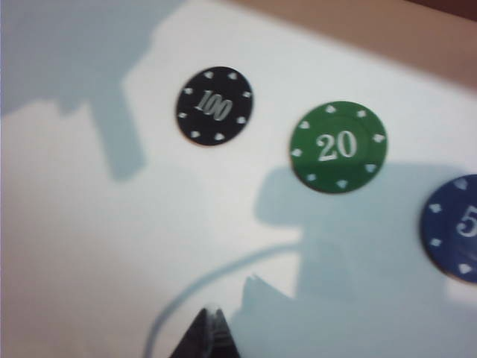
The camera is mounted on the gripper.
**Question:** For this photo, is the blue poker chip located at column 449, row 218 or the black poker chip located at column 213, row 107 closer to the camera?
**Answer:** The blue poker chip.

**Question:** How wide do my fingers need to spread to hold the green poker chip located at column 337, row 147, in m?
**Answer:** 0.038 m.

